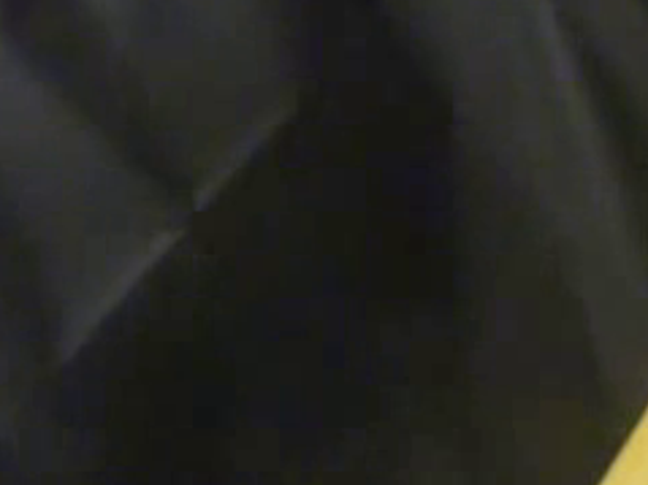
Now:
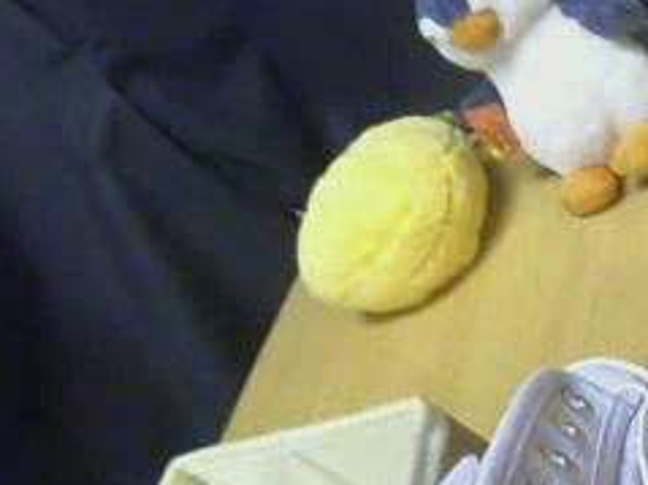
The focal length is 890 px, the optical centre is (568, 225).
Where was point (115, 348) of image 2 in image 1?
[524, 197]
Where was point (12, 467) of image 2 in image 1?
[384, 327]
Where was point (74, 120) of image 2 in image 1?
out of view
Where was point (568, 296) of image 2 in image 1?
out of view
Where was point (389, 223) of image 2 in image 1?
out of view
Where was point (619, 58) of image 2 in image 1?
out of view
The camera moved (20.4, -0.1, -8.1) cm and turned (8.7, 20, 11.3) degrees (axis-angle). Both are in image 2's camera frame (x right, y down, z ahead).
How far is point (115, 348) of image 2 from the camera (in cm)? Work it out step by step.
Match in image 1: (524, 197)
Lens distortion: too large to triangulate
Estimated depth ≈ 105.3 cm
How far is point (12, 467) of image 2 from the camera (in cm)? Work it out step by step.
Match in image 1: (384, 327)
Lens distortion: too large to triangulate
Estimated depth ≈ 90.8 cm
